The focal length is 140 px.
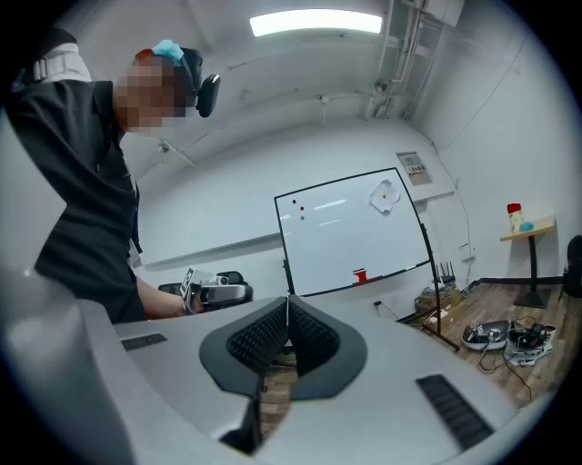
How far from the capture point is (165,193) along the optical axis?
81.51 inches

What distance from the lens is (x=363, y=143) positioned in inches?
66.13

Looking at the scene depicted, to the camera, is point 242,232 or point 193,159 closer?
point 242,232

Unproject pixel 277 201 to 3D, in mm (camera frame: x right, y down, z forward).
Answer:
(-122, -281, 1242)

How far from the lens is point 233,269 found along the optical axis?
1650 mm

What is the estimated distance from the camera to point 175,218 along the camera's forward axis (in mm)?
1887

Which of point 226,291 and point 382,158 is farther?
point 382,158

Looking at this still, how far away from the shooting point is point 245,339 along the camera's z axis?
61mm

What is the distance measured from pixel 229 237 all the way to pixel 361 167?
1.942m

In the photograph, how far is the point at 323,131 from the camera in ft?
5.973

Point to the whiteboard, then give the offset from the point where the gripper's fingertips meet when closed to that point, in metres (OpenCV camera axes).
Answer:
(350,232), offset (0.489, -0.042, 0.955)

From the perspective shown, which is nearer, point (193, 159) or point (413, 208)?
point (413, 208)

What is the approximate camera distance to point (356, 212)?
3.546 ft

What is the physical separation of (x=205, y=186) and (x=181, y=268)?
133.3 cm

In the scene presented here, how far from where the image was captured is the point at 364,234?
1.036 m

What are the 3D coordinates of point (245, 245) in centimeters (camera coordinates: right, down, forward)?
(-58.4, 17.9, 169.1)

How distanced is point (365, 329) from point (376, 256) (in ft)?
3.723

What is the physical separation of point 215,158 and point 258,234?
1.617 meters
